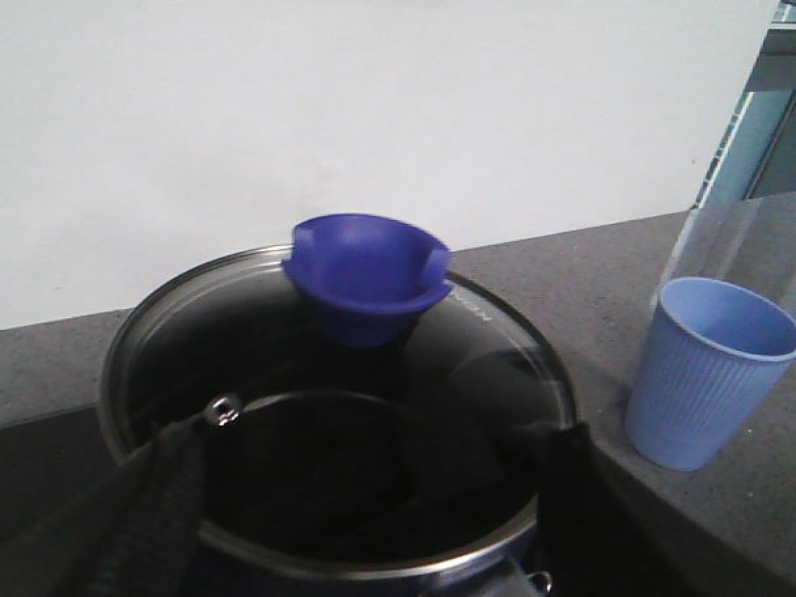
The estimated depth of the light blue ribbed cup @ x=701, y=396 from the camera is 37.6 centimetres.
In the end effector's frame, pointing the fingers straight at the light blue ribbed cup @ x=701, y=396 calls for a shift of 19.0 centimetres to the right and 11.8 centimetres down.
